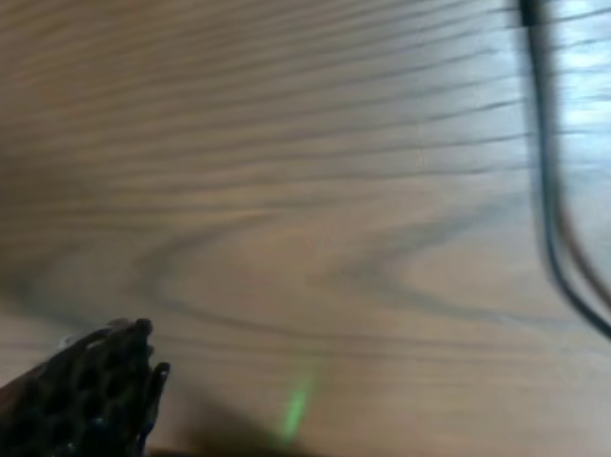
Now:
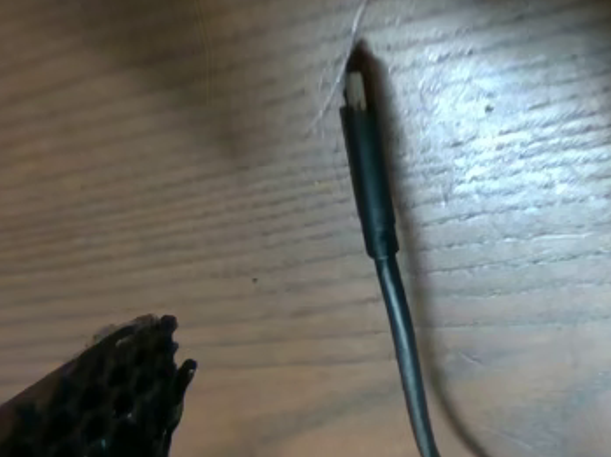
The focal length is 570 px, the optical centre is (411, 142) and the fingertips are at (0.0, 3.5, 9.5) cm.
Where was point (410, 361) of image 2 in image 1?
[539, 171]
